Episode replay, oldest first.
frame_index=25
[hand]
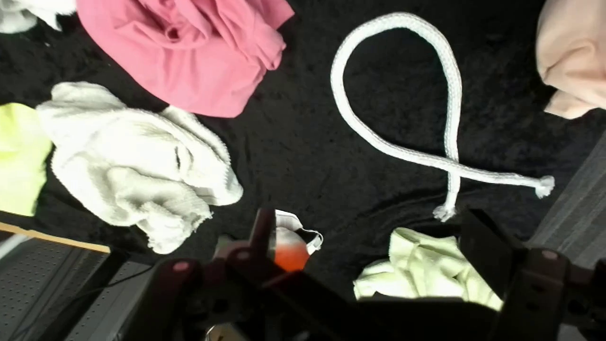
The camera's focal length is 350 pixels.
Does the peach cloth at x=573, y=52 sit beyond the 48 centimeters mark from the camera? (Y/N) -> N.
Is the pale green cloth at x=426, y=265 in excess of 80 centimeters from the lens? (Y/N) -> N.
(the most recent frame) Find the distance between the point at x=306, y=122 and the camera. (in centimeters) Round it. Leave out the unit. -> 43
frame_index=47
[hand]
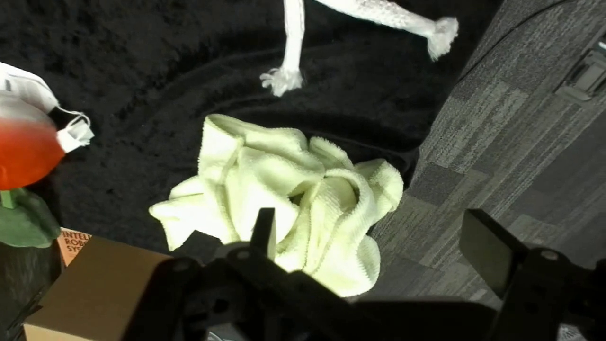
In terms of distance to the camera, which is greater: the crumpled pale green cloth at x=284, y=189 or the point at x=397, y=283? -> point at x=397, y=283
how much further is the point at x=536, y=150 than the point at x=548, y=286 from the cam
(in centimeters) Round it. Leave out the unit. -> 120
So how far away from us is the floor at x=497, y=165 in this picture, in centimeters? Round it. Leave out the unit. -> 134
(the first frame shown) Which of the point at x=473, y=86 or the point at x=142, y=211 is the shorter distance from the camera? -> point at x=473, y=86
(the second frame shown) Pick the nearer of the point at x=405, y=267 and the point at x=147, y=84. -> point at x=147, y=84
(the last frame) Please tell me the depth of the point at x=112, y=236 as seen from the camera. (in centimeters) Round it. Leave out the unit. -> 39
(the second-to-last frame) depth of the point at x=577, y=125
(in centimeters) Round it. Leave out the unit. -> 37
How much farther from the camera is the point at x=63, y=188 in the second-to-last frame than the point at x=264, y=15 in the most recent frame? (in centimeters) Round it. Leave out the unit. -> 29
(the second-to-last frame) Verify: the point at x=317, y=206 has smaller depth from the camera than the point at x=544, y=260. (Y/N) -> N.
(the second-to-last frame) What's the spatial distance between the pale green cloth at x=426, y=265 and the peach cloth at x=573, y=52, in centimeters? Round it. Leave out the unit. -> 28
